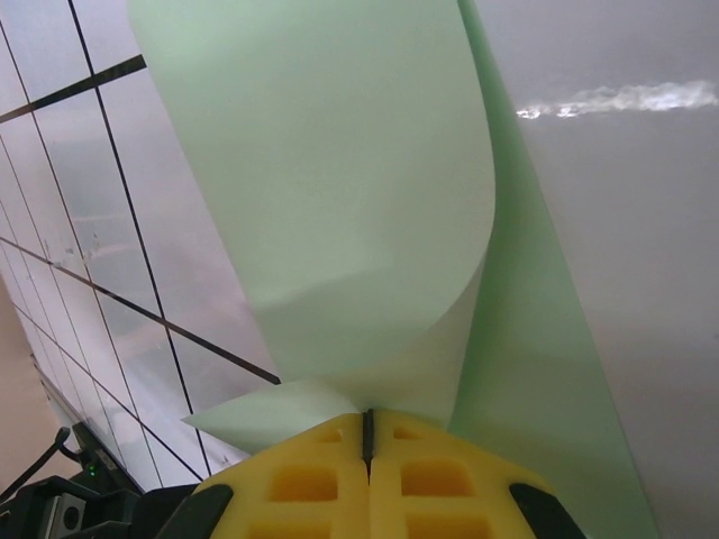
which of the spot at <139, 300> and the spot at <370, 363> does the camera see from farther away the spot at <139, 300>
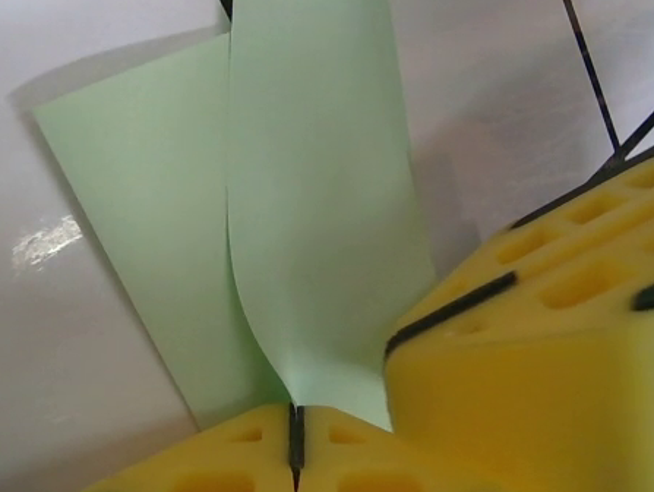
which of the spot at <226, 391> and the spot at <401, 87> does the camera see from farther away the spot at <401, 87>
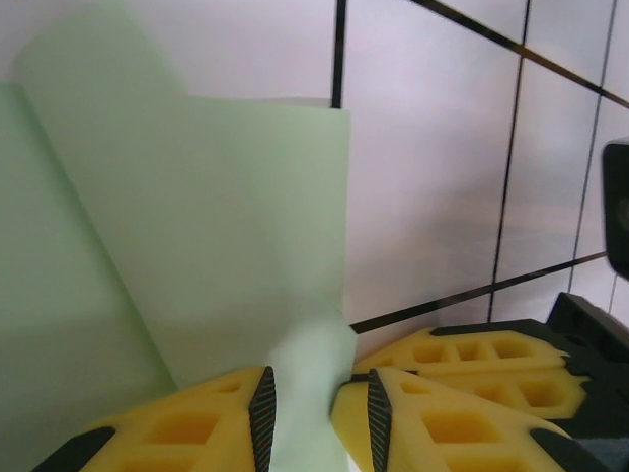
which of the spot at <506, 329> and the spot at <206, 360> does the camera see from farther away the spot at <506, 329>
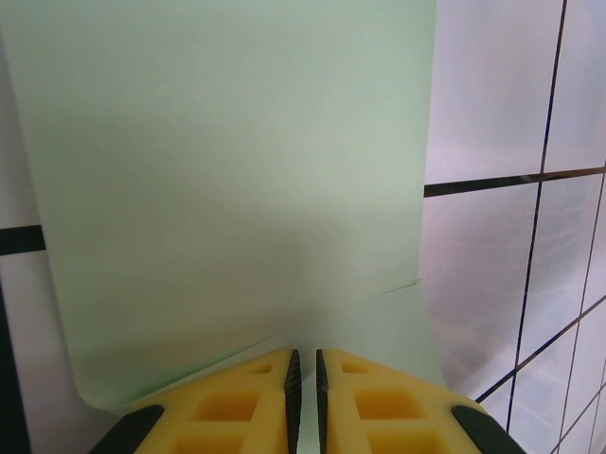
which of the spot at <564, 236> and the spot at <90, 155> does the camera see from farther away the spot at <564, 236>
